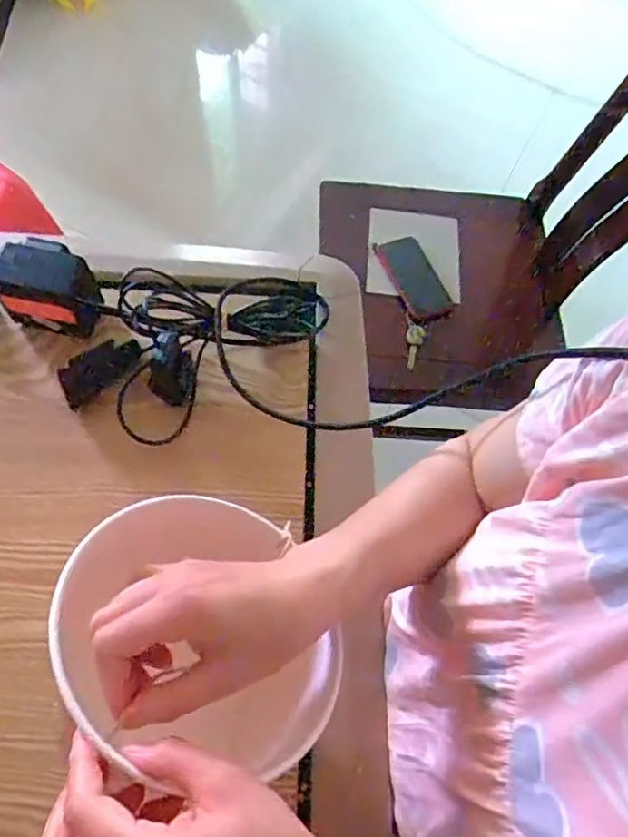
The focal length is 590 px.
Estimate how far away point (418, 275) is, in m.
1.022
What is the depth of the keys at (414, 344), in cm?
98.7
